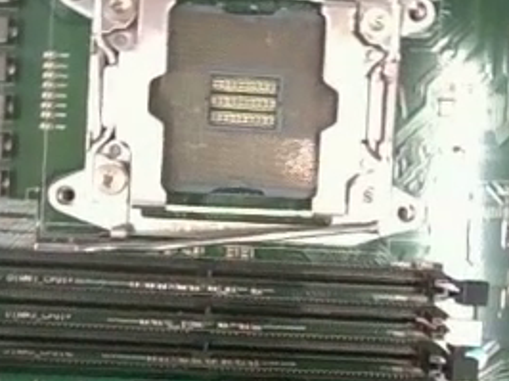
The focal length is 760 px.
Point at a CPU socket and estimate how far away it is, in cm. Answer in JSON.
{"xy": [245, 73], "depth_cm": 20.7}
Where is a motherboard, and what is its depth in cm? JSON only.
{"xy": [131, 92], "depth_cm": 20.1}
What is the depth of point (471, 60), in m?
0.213
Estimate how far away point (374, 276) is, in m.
0.211
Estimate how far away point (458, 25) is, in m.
0.212
